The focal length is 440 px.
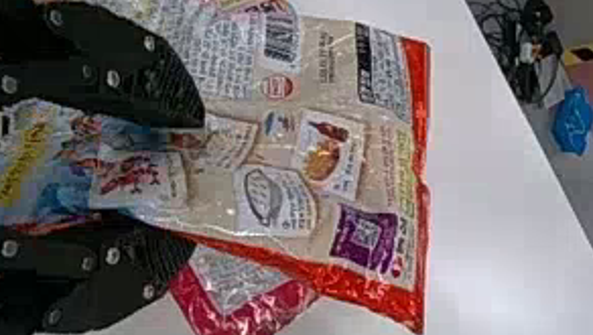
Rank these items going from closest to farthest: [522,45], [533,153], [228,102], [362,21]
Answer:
[228,102]
[362,21]
[533,153]
[522,45]

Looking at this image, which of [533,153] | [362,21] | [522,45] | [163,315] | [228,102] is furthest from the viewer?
[522,45]

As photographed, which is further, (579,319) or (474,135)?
(579,319)

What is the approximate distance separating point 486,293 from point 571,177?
2075mm

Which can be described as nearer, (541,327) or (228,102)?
(228,102)

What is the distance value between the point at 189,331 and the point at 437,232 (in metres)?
0.26

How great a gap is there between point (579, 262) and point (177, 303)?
593 millimetres

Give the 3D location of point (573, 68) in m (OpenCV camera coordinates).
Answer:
(1.478, -0.533, 2.196)

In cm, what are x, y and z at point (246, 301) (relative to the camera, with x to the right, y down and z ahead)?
(-3.1, 8.6, 29.0)

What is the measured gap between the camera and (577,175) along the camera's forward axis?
2.19 m

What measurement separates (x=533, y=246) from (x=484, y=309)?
12.4 cm

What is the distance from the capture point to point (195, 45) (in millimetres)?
245

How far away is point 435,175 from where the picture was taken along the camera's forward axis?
0.43 m

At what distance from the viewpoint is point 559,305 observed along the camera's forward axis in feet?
1.88

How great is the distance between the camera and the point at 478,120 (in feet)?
1.57

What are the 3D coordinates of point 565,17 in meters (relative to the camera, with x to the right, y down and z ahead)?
(1.264, -0.709, 1.935)

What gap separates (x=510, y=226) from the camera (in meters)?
0.51

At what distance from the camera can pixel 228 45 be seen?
25.3 cm

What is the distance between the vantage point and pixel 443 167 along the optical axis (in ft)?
1.45

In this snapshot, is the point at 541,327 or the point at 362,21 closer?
the point at 362,21

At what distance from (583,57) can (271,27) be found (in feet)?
7.56

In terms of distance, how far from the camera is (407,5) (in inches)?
16.41

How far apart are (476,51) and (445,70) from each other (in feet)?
0.21
